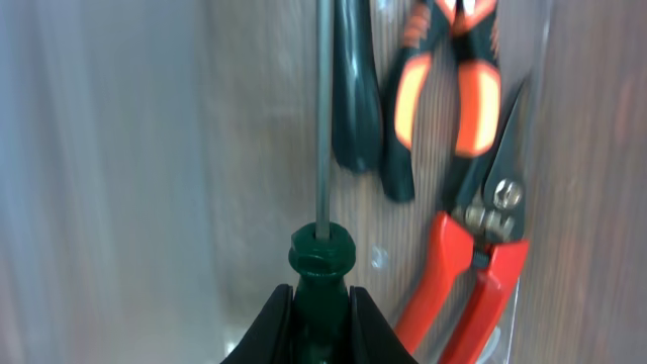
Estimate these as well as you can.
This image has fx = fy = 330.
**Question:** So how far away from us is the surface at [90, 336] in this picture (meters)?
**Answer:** 0.150m

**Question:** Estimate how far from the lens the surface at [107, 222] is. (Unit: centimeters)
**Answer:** 14.2cm

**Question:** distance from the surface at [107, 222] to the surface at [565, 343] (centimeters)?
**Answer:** 26.3cm

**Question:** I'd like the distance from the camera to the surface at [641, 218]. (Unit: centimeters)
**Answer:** 19.1cm

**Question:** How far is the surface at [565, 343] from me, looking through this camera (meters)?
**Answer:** 0.200m

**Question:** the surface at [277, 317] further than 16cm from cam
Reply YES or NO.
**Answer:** NO

